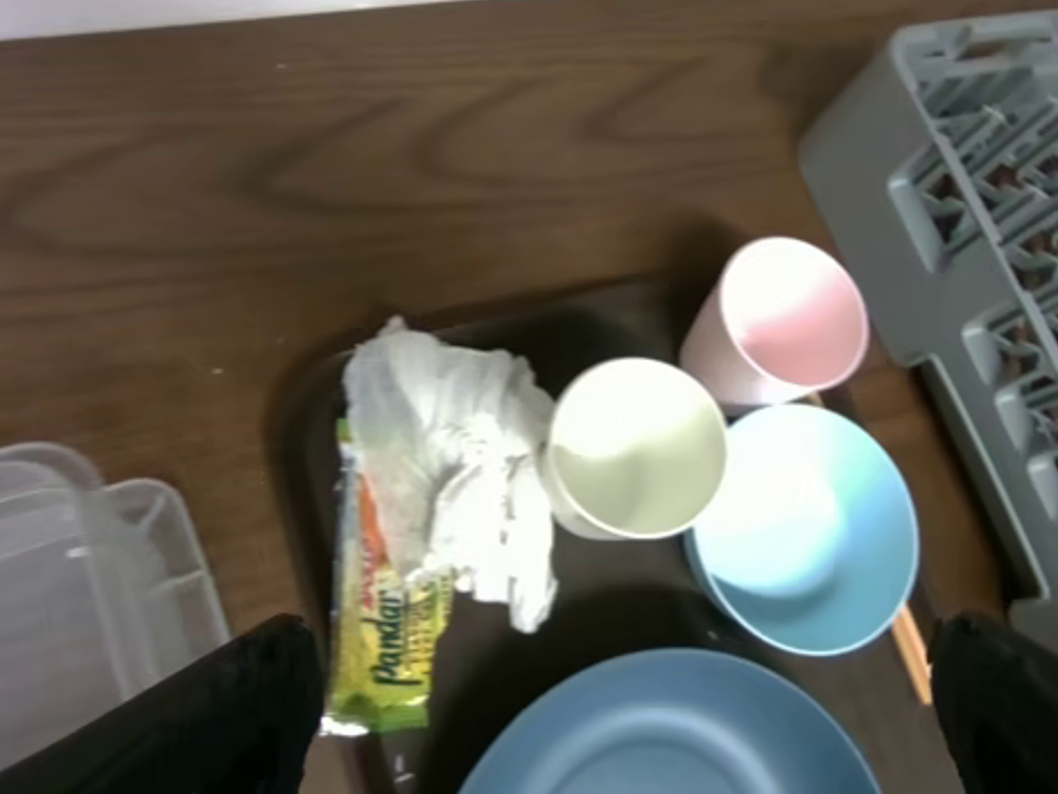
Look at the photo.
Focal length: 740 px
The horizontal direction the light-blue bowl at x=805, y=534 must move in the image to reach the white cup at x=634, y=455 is left.
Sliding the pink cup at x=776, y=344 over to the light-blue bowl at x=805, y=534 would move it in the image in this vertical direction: down.
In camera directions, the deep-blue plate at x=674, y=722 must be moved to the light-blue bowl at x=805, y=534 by 2.9 in to the right, 3.0 in up and 2.2 in forward.
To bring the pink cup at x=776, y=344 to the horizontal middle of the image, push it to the left.
